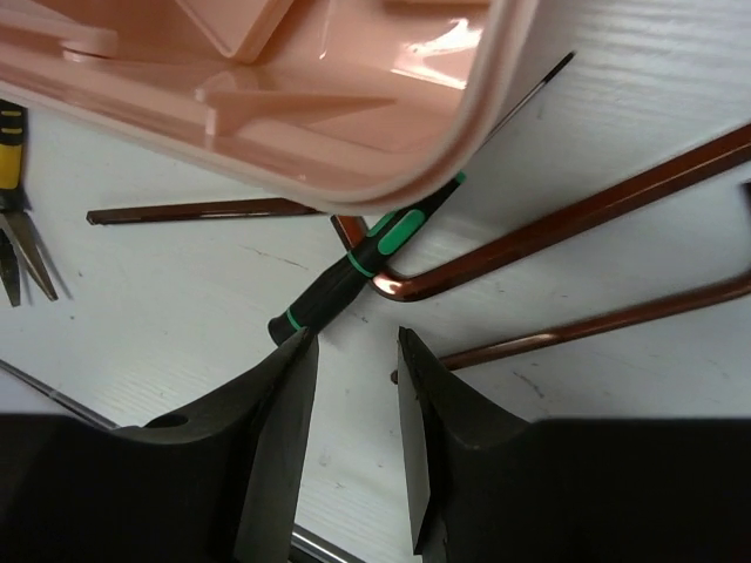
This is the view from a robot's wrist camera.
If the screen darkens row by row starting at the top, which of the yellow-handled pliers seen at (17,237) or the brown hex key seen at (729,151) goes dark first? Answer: the brown hex key
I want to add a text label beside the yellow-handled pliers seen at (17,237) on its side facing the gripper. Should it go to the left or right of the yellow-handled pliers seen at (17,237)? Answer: right
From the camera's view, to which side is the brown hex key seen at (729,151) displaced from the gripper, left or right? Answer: right
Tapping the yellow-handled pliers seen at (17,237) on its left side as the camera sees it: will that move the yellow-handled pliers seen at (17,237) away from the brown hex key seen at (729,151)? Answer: no
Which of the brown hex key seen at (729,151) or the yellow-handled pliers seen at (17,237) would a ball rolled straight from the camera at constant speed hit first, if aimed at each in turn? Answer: the brown hex key
